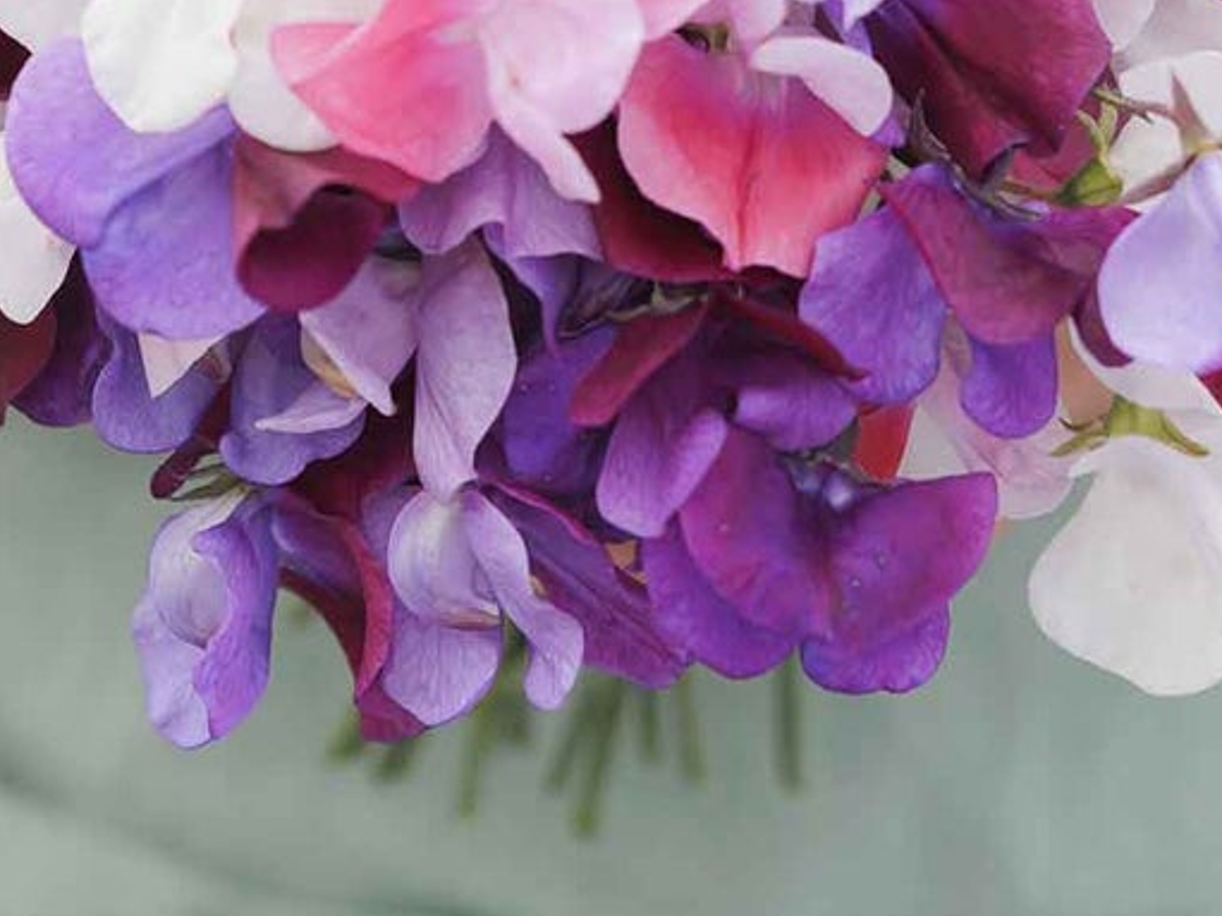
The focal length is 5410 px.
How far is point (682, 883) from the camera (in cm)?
74.4
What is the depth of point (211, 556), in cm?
53.1
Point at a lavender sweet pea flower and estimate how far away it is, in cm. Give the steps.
Pixel: (819, 568)
Edge pixels: (646, 570), (979, 568)
Size in pixels = sqrt((979 - 646)^2 + (570 - 568)^2) = 333 px
True size ≈ 3.2 cm
Distance from the camera = focal length * true size / size in pixels = 5410 * 3.2 / 333 = 52.0 cm
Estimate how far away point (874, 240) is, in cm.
50.1
